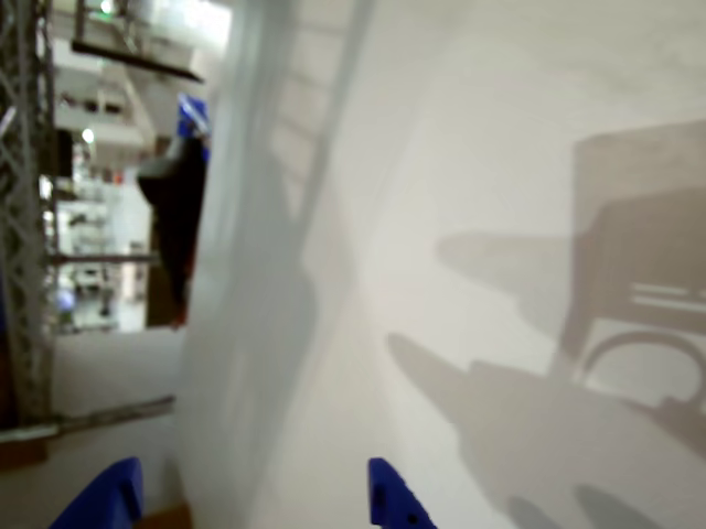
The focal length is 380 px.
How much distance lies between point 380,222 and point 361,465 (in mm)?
122

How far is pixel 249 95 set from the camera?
0.930 feet

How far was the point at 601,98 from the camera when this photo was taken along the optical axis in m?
0.095

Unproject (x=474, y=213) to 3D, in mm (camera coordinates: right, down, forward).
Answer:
(42, -19, 130)

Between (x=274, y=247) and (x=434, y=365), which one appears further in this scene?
(x=274, y=247)

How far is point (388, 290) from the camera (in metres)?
0.171

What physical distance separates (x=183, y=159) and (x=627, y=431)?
538mm

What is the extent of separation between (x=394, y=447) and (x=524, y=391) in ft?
0.251

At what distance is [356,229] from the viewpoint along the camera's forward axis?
18.6cm

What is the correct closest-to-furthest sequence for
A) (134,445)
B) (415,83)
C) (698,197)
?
(698,197) < (415,83) < (134,445)

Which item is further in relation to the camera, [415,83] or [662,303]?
[415,83]

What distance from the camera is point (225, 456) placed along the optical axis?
1.225 feet

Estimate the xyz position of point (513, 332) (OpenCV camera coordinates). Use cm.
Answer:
(5.1, 2.0, 12.1)

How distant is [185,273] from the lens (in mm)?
548

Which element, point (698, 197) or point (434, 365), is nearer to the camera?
point (698, 197)

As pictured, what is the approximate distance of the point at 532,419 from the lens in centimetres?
11.8

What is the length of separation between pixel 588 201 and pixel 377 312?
10.0 centimetres

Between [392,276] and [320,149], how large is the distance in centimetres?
8.5

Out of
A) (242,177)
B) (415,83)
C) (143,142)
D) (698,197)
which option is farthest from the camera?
(143,142)

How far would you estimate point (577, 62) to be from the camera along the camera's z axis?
9.8 centimetres

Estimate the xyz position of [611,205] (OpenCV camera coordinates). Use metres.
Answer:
(0.064, -0.016, 0.095)

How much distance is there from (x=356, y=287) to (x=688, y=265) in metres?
0.129

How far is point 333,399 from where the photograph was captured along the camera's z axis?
0.213 metres
